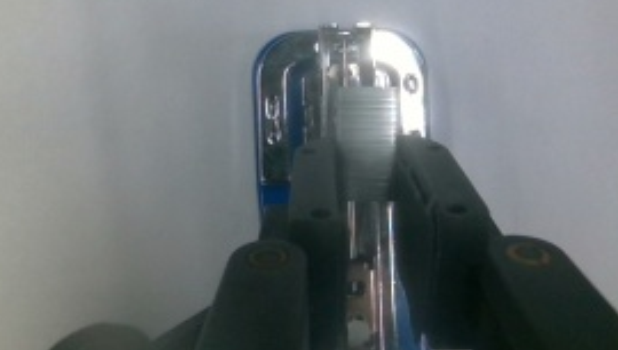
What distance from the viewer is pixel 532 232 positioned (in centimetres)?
16.8

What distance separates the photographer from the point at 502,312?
0.07 metres

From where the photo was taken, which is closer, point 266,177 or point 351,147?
point 351,147

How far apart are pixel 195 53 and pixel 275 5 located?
3.2 centimetres

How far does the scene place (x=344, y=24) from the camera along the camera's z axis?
16.6cm

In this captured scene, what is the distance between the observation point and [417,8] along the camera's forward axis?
0.549ft

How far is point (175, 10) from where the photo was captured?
170 mm

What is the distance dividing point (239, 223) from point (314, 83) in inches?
2.21

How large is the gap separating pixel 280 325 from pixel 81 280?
0.14 meters

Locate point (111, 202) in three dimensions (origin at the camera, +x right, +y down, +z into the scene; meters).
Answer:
(-0.067, 0.009, 0.171)

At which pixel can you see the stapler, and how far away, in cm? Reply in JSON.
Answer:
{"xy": [280, 104], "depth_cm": 15.3}

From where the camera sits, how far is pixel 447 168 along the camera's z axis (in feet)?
0.29

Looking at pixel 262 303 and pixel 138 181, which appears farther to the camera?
pixel 138 181

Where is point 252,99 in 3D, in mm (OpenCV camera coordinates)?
(-19, -26, 169)

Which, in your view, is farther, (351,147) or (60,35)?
(60,35)

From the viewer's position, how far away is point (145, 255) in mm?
171

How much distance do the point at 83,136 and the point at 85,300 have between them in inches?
2.20

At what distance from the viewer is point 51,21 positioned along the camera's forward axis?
171 millimetres
